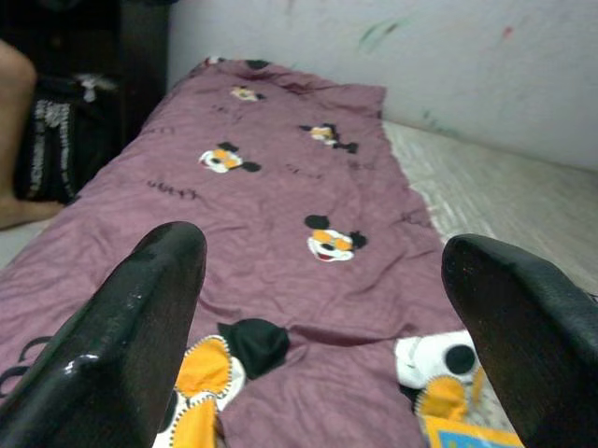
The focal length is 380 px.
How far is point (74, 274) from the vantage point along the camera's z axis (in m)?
0.514

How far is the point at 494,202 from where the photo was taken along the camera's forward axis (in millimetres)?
1086

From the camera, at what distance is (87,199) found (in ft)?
2.161

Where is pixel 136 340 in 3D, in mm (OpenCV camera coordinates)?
(-26, 18, 61)

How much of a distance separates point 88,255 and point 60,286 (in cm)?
6.6

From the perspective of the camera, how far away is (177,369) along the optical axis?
0.275 feet

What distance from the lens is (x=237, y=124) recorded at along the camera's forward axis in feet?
3.386

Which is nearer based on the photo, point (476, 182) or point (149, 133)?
point (149, 133)

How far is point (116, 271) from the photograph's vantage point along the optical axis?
7.2 cm

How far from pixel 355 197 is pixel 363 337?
1.357ft

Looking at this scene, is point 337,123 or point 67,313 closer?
point 67,313

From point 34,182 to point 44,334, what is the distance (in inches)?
34.52

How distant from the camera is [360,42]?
1.341 meters

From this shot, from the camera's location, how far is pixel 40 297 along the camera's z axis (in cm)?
47.2

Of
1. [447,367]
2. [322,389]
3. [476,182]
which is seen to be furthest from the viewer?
[476,182]

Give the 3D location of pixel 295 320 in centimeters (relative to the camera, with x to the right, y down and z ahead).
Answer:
(-0.8, 13.0, 51.7)

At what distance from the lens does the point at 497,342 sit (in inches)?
3.12

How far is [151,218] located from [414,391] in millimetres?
482

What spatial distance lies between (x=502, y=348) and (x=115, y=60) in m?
1.210

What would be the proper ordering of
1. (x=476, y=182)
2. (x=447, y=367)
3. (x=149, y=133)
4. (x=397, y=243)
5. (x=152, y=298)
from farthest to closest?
(x=476, y=182), (x=149, y=133), (x=397, y=243), (x=447, y=367), (x=152, y=298)

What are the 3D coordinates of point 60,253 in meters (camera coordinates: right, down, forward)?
(-0.345, 0.041, 0.543)

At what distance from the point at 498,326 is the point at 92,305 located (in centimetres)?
7.7

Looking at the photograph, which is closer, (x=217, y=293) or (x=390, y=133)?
(x=217, y=293)
